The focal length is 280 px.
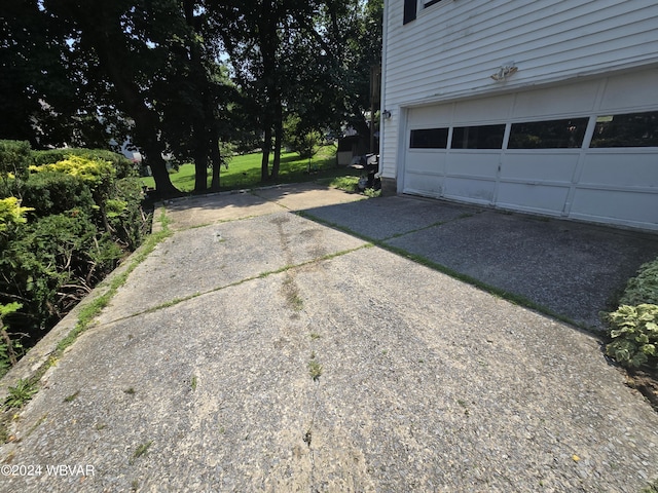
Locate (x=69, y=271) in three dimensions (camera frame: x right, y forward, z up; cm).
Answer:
(-291, 311, -28)

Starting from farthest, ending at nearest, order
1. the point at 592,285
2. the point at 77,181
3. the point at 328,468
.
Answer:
the point at 77,181, the point at 592,285, the point at 328,468

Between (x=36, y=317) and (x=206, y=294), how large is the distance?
1.50 m

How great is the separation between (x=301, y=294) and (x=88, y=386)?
6.49 feet

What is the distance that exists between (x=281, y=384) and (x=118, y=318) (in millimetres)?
2106

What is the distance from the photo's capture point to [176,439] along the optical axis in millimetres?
1733

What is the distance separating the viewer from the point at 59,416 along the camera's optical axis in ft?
6.26

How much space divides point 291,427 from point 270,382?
1.36 feet

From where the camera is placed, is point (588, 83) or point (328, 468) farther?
point (588, 83)

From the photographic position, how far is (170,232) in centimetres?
590

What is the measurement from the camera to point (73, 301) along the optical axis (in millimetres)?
3289

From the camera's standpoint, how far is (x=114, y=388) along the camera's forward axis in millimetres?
2115

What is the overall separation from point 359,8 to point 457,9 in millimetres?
12771

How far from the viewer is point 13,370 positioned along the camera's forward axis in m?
2.24

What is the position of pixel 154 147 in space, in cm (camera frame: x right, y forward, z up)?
(-628, 1002, 357)

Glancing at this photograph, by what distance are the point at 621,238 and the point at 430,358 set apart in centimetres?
418

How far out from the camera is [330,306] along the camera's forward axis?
9.90ft

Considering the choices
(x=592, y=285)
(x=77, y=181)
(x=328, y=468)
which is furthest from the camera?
(x=77, y=181)

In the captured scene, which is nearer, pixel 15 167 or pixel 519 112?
pixel 15 167

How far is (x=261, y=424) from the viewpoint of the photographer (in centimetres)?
180

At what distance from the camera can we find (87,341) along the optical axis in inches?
104

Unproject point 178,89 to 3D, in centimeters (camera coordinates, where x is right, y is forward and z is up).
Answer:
(-514, 948, 535)
